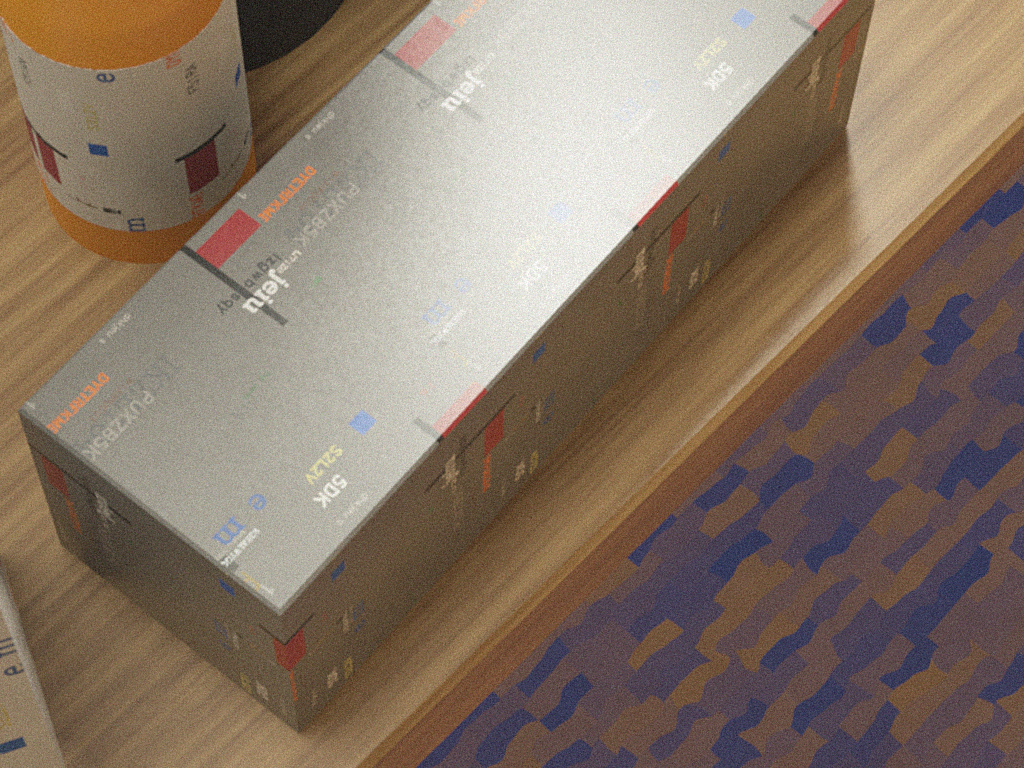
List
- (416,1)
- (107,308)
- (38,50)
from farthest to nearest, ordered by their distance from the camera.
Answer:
1. (416,1)
2. (107,308)
3. (38,50)

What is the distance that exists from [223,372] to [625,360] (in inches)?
4.31

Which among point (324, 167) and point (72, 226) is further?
point (72, 226)

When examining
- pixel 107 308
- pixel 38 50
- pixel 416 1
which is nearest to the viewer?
pixel 38 50

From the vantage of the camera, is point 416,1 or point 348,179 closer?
point 348,179

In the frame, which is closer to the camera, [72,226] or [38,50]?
[38,50]

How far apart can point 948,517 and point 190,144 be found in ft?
2.650

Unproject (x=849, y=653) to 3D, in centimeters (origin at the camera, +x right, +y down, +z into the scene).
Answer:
(16.1, 12.9, 131.7)

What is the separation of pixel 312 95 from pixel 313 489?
0.499 feet

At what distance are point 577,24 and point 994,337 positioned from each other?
83.9cm

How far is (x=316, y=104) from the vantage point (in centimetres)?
66.2

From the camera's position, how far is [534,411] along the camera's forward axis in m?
0.588

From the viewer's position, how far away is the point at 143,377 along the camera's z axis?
1.811 ft

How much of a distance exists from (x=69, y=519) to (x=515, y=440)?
3.79 inches

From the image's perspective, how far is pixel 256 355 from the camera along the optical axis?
555 millimetres

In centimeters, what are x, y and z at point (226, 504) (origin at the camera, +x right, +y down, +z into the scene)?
(-5.6, 2.4, 53.9)

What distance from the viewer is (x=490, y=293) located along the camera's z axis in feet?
1.844

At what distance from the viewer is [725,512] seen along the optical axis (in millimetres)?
1350

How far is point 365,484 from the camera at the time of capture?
21.33 inches

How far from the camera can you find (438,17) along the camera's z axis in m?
0.593

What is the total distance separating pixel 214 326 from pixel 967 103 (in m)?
0.209

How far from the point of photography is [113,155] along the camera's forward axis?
1.965 ft

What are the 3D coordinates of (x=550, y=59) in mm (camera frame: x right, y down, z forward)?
(8, -69, 588)
